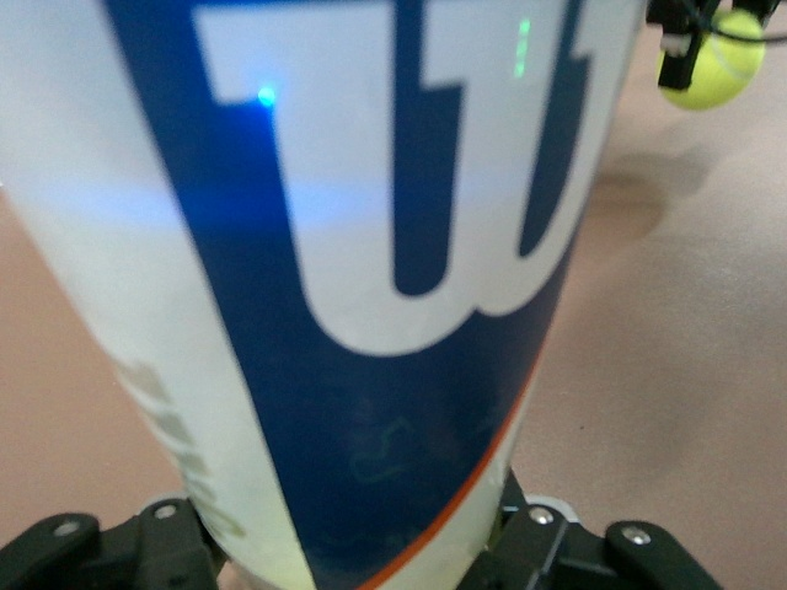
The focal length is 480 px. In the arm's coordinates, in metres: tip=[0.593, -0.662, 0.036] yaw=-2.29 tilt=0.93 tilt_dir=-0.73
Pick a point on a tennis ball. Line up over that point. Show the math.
Tennis ball: pixel (728, 64)
Going straight down, the gripper lands at: (372, 530)
Gap right in the picture ~ 0.236 m
Gap up in the picture ~ 0.257 m
Picture right, in the arm's axes = (cos(yaw), sin(yaw)) = (cos(-2.29), sin(-2.29)) = (-0.659, -0.752)
Picture up, in the arm's axes = (-sin(yaw), cos(yaw)) = (0.752, -0.659)
Move = gap right * picture right + gap up * picture up = 0.236 * (-0.659, -0.752) + 0.257 * (0.752, -0.659) = (0.038, -0.347) m
Target = tip + move = (0.593, -0.662) + (0.038, -0.347) = (0.631, -1.009) m
Length of the move = sqrt(0.038**2 + (-0.347)**2) = 0.349 m
Already lined up (within 0.02 m)? 0.349 >= 0.02, so no
